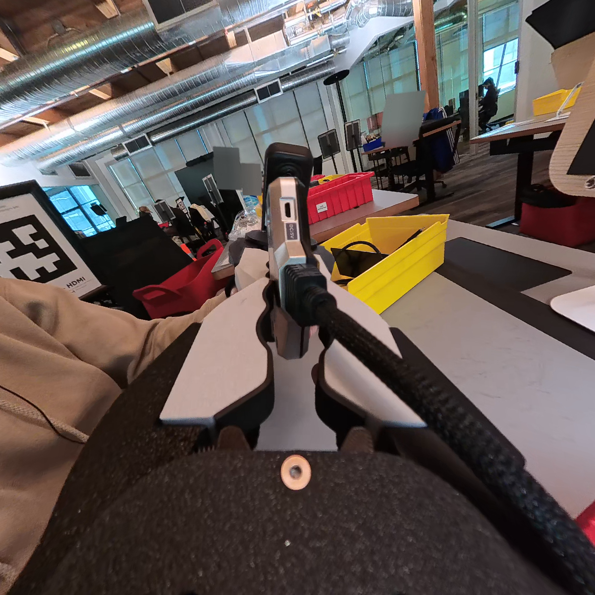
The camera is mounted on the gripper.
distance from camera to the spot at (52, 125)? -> 4339mm.
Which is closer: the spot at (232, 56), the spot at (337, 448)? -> The spot at (337, 448).
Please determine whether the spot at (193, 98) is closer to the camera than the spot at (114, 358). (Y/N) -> N.
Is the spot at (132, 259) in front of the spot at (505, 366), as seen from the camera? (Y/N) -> N.
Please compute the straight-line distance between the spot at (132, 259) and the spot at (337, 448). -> 1187mm.
